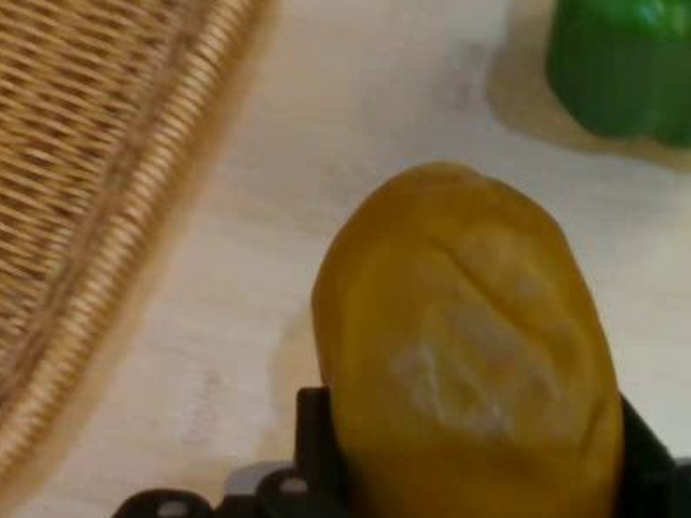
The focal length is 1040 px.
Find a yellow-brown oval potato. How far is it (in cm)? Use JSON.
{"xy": [470, 378], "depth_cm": 15.1}
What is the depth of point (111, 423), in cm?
31.2
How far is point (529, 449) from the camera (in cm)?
14.7
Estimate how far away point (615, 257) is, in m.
0.30
